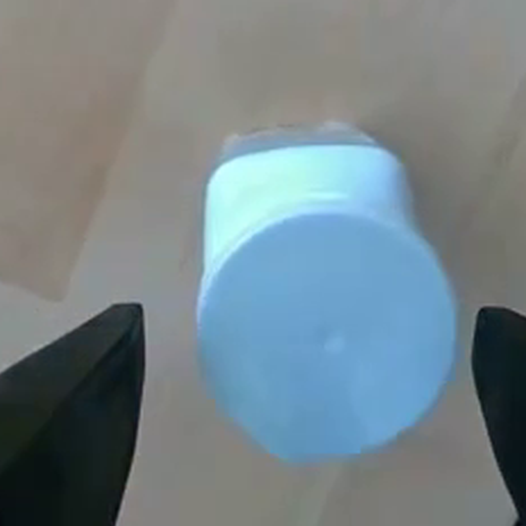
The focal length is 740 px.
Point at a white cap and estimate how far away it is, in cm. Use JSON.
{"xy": [325, 309], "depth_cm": 10.8}
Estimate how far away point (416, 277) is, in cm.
10.9
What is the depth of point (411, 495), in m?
0.213
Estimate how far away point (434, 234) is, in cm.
19.6
